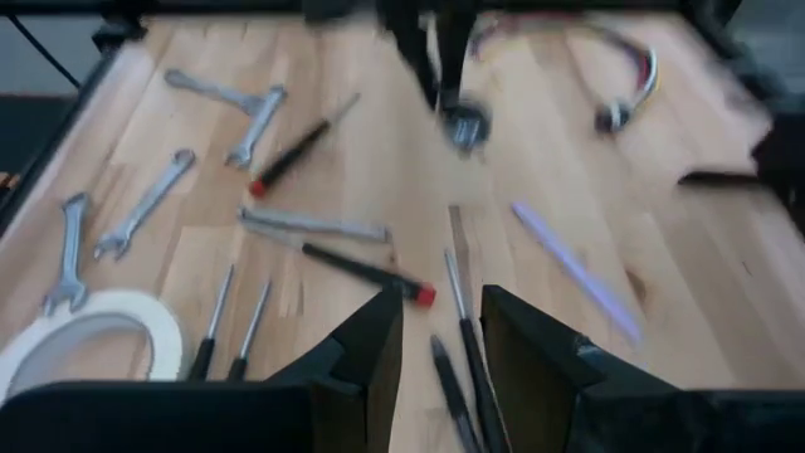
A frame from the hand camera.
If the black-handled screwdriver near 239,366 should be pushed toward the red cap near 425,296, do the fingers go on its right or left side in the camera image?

left

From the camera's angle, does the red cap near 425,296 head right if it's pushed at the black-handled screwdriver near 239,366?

no

